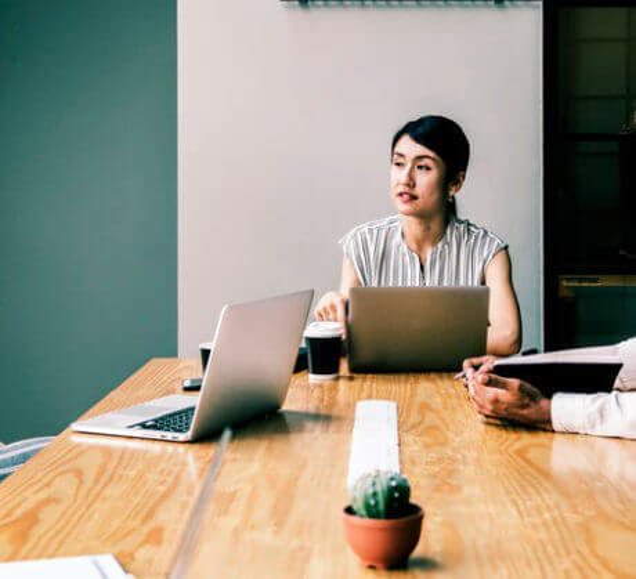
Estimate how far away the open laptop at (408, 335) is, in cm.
182.0
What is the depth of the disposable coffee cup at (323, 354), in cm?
177.1
